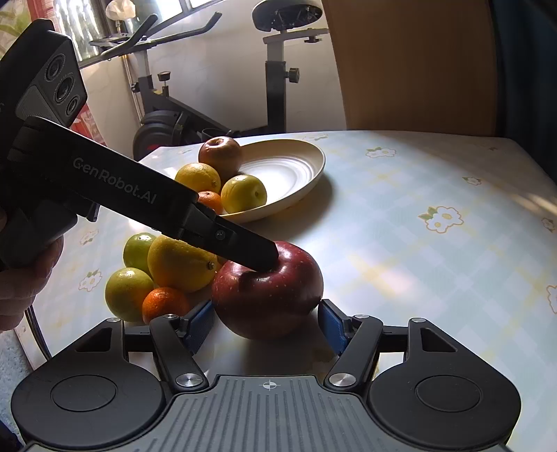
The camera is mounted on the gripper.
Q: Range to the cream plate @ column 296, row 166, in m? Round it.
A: Approx. 0.34 meters.
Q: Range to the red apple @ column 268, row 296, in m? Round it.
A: Approx. 0.12 meters.
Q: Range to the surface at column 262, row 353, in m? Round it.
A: Approx. 0.16 meters.
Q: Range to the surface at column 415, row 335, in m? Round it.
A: Approx. 0.07 meters.
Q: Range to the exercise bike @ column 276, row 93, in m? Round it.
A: Approx. 0.75 meters.
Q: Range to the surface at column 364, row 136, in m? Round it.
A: Approx. 0.39 meters.
